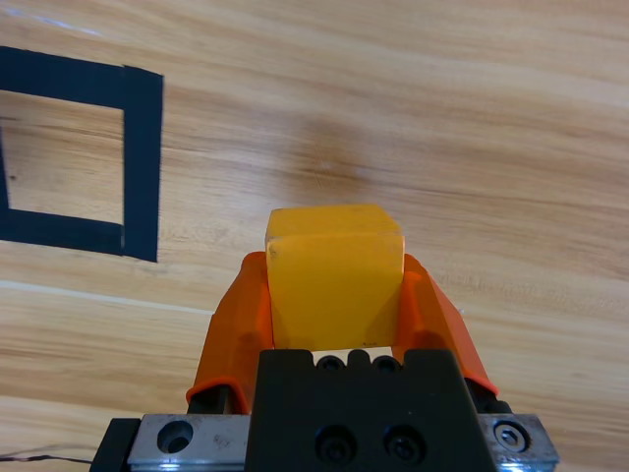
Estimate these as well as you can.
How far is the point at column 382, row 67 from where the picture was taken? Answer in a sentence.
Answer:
Measured from the camera, the point at column 382, row 67 is 18.6 cm away.
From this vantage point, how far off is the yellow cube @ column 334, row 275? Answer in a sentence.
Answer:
From where the picture was taken, the yellow cube @ column 334, row 275 is about 11.5 cm away.
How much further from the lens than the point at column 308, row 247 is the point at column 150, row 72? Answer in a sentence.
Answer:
Depth-wise, the point at column 150, row 72 exceeds the point at column 308, row 247 by 7.4 cm.
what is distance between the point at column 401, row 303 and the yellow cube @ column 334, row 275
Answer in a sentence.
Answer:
From the point at column 401, row 303 to the yellow cube @ column 334, row 275 it is 2.3 cm.
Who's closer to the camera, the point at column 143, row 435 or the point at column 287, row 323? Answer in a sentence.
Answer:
When the point at column 143, row 435 and the point at column 287, row 323 are compared by distance to the camera, the closer is the point at column 143, row 435.
